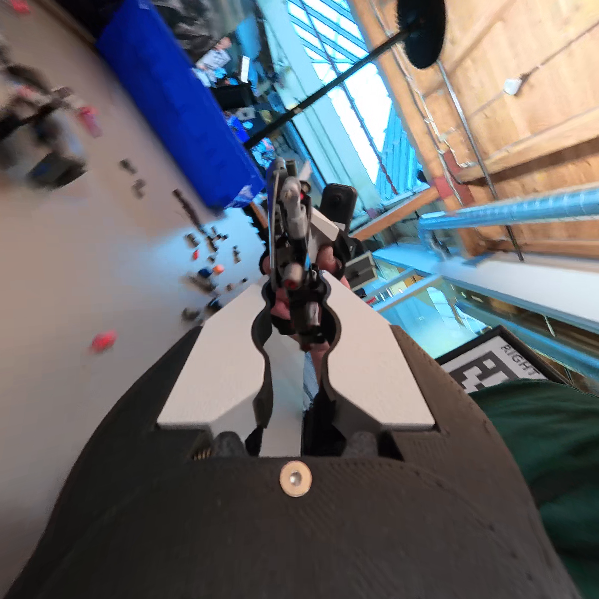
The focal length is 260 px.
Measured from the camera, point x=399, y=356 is eight centimetres away.
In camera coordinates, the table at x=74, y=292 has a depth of fifteen centimetres.
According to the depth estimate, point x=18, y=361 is eleven centimetres from the camera.
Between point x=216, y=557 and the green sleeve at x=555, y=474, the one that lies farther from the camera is the green sleeve at x=555, y=474.
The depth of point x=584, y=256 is two hundred seventy centimetres.
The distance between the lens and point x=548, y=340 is two hundred eighty-two centimetres.
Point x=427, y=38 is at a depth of one hundred thirty-two centimetres.
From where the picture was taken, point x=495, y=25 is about two hundred fifty-eight centimetres away.
